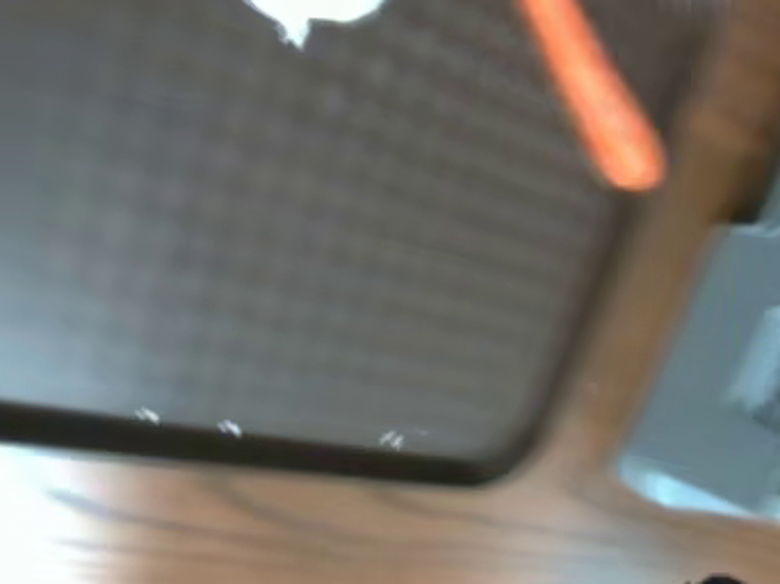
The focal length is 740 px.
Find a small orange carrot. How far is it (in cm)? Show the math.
Position in the image: (616, 131)
Endpoints: (555, 79), (606, 54)
Span in pixels = sqrt((606 - 555)^2 + (79 - 54)^2) = 57 px
True span ≈ 2.5 cm
Depth = focal length * true span / span in pixels = 740 * 2.5 / 57 = 32.5 cm
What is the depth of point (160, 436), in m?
0.33
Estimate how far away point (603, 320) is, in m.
0.42
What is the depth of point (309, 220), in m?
0.33
